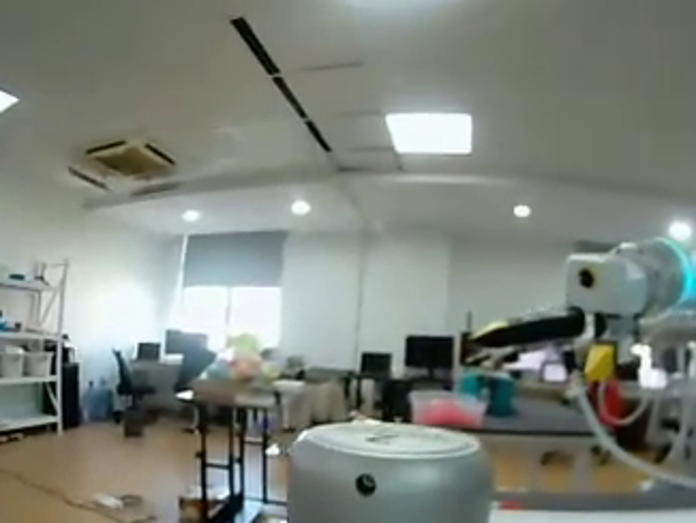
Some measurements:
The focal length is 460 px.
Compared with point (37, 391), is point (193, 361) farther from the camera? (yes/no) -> Yes.
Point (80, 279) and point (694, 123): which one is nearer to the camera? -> point (694, 123)
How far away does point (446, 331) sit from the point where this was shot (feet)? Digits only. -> 16
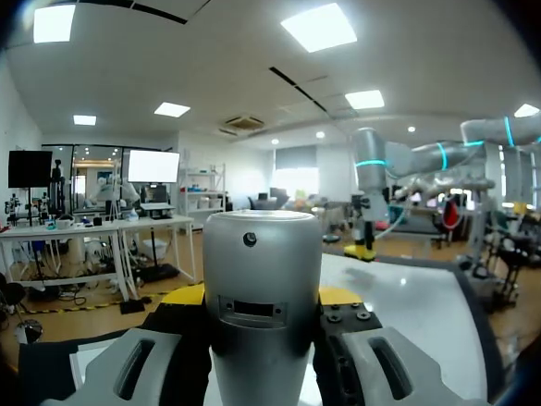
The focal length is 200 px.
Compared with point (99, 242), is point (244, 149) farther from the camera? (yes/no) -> Yes.
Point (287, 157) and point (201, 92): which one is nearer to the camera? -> point (201, 92)
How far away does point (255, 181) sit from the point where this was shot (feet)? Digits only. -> 20
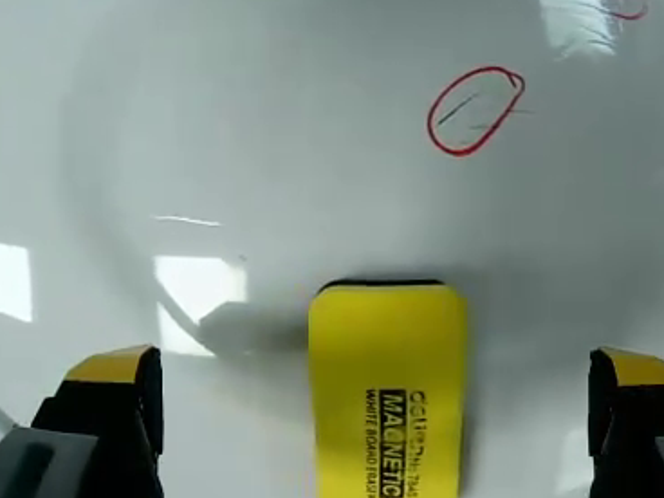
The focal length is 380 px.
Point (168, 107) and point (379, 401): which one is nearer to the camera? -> point (379, 401)
